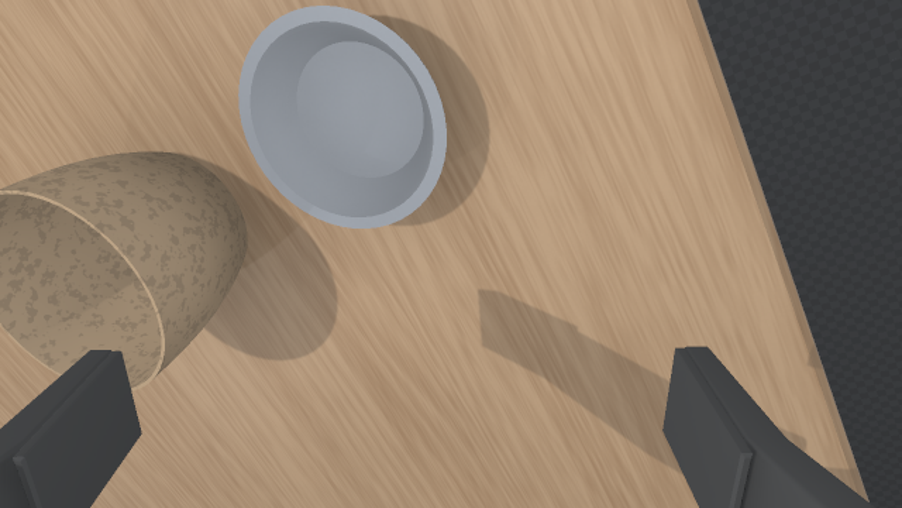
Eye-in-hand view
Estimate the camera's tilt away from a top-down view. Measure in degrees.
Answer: 34
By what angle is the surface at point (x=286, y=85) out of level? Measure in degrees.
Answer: 58
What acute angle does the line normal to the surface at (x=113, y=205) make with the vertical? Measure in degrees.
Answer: 88
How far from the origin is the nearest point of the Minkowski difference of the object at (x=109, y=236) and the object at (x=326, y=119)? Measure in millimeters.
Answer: 23
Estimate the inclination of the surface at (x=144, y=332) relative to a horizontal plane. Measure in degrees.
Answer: 83
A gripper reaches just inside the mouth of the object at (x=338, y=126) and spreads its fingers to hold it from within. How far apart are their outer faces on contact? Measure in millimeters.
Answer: 52
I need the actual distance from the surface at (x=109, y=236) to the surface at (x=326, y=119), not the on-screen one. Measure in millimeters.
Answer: 64
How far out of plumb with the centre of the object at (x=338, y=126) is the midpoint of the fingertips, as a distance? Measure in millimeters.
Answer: 48
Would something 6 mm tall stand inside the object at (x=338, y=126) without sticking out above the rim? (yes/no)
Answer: Yes
